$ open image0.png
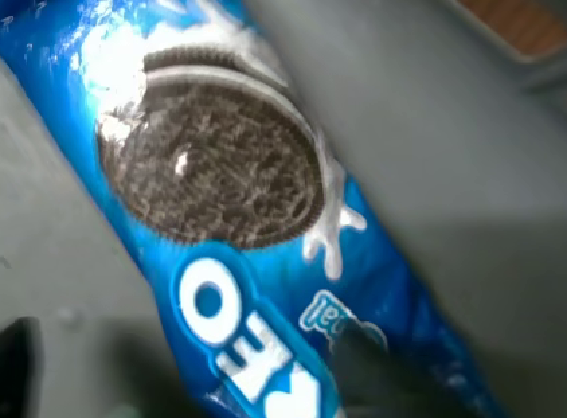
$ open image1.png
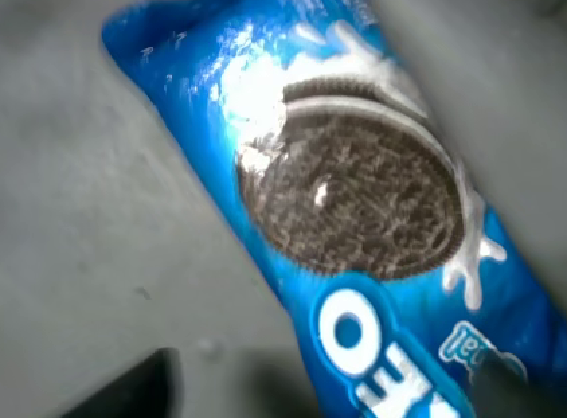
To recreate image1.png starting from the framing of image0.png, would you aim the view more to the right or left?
Left.
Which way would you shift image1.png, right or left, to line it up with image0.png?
Left.
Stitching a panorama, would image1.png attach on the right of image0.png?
No.
